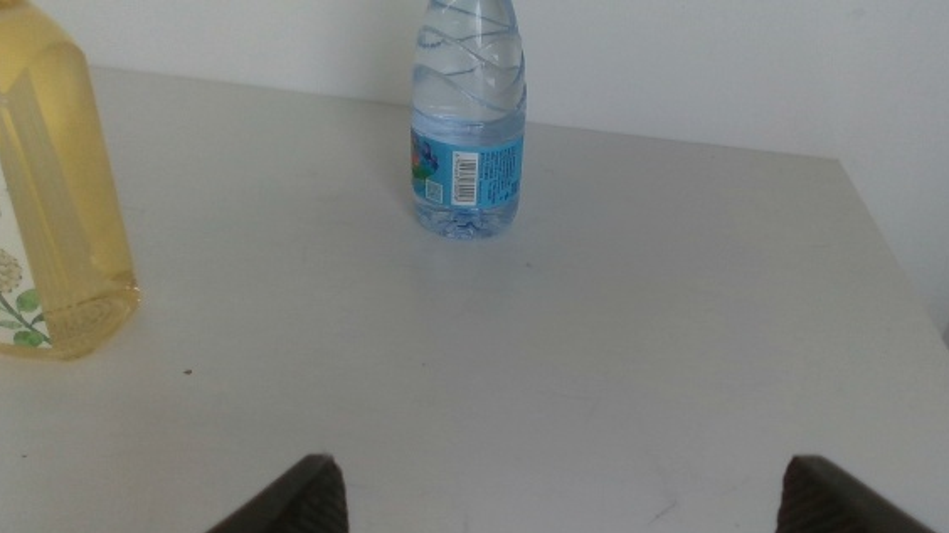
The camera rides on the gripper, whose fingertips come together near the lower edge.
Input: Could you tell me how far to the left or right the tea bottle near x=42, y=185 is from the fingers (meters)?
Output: The TCP must translate sideways to align with the tea bottle near x=42, y=185, by 0.195 m left.
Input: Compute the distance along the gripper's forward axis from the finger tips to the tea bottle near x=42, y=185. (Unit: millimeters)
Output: The forward distance from the fingertips along the approach axis to the tea bottle near x=42, y=185 is 192 mm.
